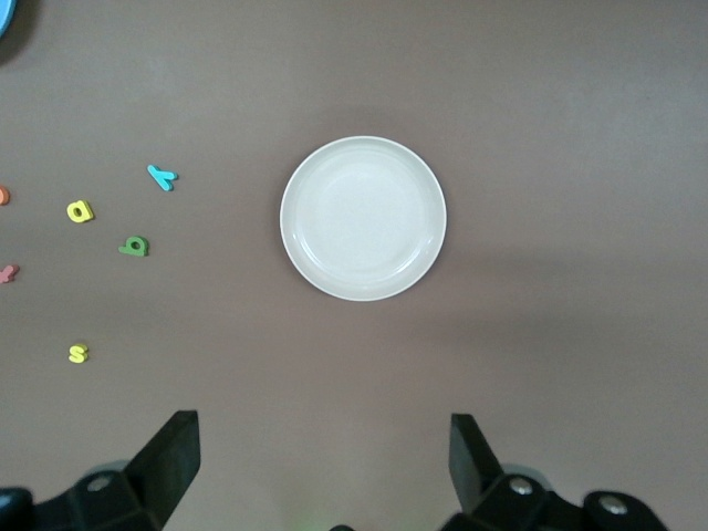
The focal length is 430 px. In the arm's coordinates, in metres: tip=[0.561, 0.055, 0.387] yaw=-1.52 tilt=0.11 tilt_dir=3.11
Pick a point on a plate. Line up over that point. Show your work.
Plate: at (362, 207)
Going straight down, the gripper lands at: (347, 246)
Gap right in the picture: about 0.018 m
Gap up in the picture: about 0.048 m
Picture right, in the arm's axes = (cos(yaw), sin(yaw)) = (cos(-1.52), sin(-1.52)) = (0.051, -0.999)
Picture up, in the arm's axes = (-sin(yaw), cos(yaw)) = (0.999, 0.051)
Move = gap right * picture right + gap up * picture up = 0.018 * (0.051, -0.999) + 0.048 * (0.999, 0.051) = (0.049, -0.016) m
Target = tip + move = (0.561, 0.055) + (0.049, -0.016) = (0.610, 0.039) m
Length of the move = sqrt(0.049^2 + (-0.016)^2) = 0.052 m
Lined up before moving (within 0.02 m)? 0.052 >= 0.02, so no
